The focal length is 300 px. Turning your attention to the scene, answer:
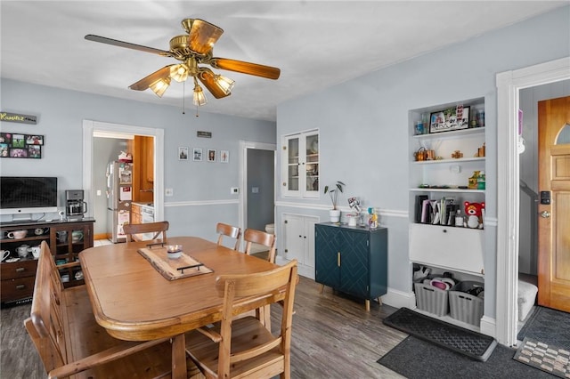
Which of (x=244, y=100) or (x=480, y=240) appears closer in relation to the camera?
(x=480, y=240)

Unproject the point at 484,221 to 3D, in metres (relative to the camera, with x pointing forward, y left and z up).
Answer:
(2.62, -1.71, -0.28)

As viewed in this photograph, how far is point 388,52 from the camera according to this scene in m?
2.92

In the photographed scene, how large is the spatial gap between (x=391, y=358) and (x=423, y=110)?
2353 mm

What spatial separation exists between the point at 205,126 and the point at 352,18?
11.2 ft

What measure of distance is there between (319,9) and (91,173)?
3573 mm

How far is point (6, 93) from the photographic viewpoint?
3.55 metres

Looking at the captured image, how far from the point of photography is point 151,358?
1525mm

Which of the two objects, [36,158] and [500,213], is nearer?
[500,213]

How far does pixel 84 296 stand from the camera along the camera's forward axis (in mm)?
2219

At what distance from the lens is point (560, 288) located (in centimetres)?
305

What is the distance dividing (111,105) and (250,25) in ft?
9.44

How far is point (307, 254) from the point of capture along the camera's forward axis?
14.2 feet

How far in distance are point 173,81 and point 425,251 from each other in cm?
343

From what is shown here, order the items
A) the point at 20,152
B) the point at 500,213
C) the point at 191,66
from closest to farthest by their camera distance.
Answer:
the point at 191,66 < the point at 500,213 < the point at 20,152

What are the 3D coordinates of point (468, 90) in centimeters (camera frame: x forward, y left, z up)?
(269, -163, 88)

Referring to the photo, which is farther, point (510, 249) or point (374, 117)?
point (374, 117)

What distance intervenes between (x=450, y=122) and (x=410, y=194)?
0.79 metres

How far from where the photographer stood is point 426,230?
304cm

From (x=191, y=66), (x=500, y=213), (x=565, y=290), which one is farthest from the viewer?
(x=565, y=290)

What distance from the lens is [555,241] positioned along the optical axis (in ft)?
10.1

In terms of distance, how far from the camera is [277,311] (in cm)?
318

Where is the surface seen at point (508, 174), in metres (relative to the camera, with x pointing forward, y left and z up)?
(2.42, -1.78, 0.12)
